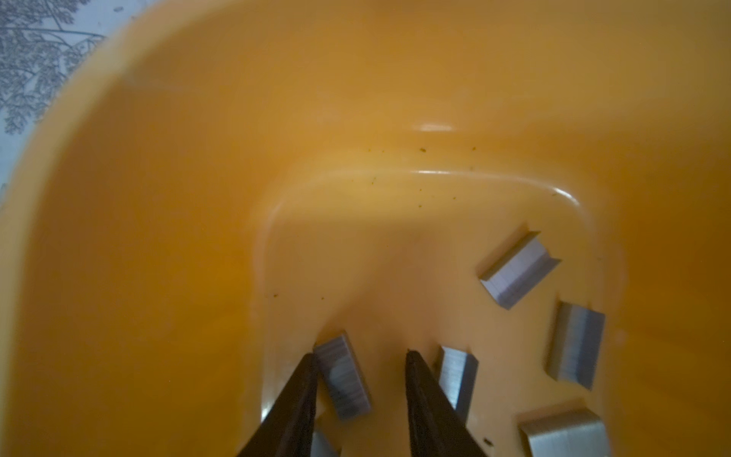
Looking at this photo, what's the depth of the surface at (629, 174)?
About 76 millimeters.
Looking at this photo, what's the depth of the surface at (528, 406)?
About 95 millimeters.
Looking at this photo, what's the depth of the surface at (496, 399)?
About 95 millimeters.
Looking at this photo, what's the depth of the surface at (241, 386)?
About 93 millimeters.
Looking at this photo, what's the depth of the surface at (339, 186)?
About 99 millimeters.
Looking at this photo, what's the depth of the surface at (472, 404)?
About 96 millimeters.
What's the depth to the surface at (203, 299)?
It's about 75 millimeters away.
